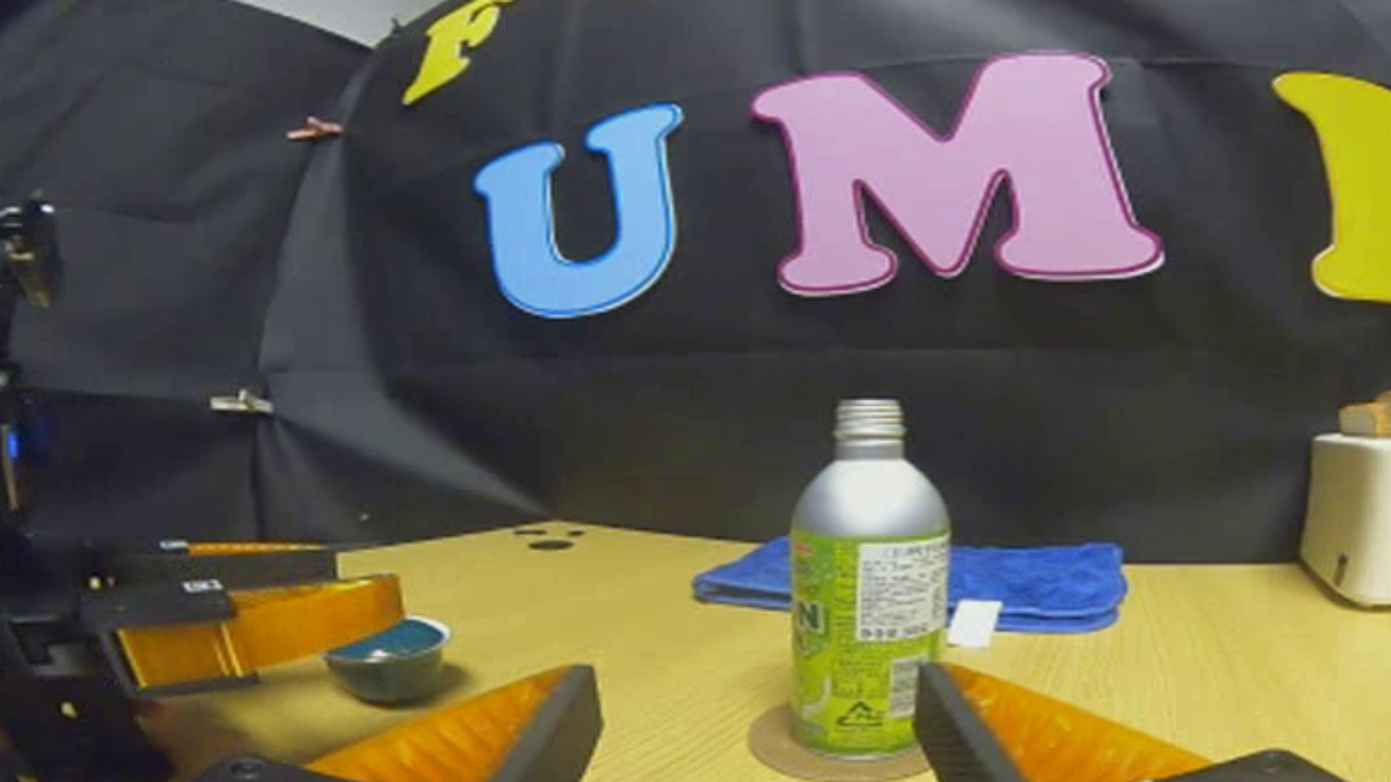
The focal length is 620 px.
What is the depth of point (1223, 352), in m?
0.462
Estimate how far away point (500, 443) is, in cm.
79.3
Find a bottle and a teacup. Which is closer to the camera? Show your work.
Bottle: pixel (866, 608), depth ≈ 22.6 cm
Teacup: pixel (386, 663), depth ≈ 27.0 cm
Comparison: 22.6 < 27.0
Closer to the camera: bottle
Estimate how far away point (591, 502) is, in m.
0.790
